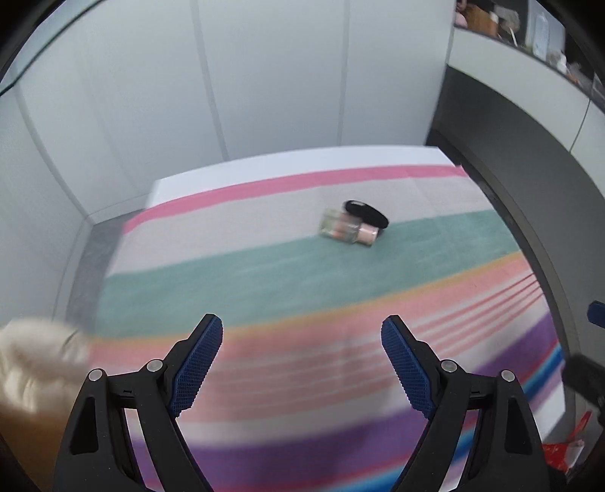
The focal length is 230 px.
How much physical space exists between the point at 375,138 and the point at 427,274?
0.865 meters

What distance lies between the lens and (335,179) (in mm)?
319

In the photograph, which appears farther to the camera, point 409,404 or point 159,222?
point 159,222

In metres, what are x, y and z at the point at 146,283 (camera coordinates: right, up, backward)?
(-0.184, -0.033, -0.232)

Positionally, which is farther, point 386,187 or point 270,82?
point 270,82

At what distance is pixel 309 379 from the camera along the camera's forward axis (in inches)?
7.15

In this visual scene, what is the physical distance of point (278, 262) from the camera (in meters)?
0.246

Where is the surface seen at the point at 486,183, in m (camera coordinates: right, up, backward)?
(1.138, 0.445, -1.043)

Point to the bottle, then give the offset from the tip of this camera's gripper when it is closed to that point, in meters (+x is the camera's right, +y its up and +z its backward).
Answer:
[348,229], offset (0.051, 0.064, -0.117)

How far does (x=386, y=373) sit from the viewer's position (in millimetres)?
181

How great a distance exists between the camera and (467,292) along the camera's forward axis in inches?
8.61

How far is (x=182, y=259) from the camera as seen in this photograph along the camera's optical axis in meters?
0.250

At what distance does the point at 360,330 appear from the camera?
20.5 cm

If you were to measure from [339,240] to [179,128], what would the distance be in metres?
0.810

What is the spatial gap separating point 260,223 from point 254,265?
0.191 feet

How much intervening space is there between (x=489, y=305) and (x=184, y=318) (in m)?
0.345

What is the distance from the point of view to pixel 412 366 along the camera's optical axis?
77 mm
